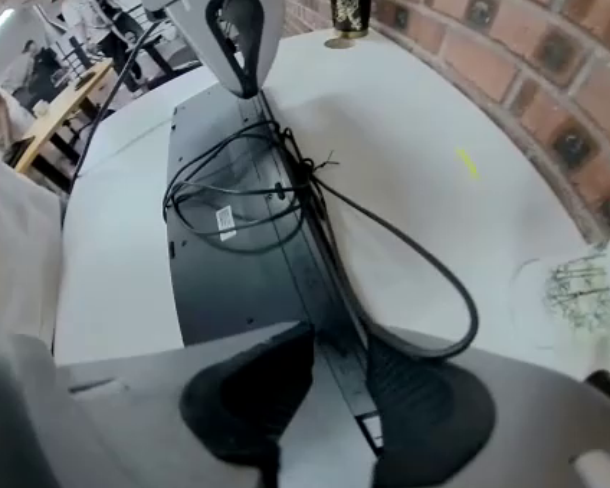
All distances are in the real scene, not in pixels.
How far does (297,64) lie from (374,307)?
35.1 centimetres

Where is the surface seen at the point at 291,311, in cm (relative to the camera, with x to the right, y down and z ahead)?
(-0.9, 4.2, 13.6)

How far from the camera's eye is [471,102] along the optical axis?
0.625 feet

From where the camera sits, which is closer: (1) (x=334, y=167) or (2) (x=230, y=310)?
(2) (x=230, y=310)

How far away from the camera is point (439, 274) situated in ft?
0.468

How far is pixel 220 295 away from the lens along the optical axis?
0.150 metres

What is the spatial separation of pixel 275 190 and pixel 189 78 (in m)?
0.366

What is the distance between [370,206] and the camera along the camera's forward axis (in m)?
0.170

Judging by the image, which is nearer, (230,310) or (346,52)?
(230,310)

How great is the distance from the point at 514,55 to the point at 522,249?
20.3 centimetres

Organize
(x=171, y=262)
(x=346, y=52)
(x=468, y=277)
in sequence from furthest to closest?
1. (x=346, y=52)
2. (x=171, y=262)
3. (x=468, y=277)

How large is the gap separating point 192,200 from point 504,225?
10.64 inches

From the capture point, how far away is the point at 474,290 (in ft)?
0.436

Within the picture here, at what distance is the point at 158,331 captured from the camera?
166mm

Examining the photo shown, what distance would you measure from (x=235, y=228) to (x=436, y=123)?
23.1 cm

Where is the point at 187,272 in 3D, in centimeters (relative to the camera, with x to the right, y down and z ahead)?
(-8.9, 2.3, 16.1)

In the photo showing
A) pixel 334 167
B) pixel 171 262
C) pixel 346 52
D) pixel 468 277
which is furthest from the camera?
pixel 346 52

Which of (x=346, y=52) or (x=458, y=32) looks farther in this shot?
(x=346, y=52)

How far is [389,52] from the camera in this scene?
253mm

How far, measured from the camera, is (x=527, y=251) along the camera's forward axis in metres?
0.129

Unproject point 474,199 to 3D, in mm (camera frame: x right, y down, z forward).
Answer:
(149, -37, 154)

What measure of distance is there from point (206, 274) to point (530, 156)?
338mm

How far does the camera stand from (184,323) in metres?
0.154
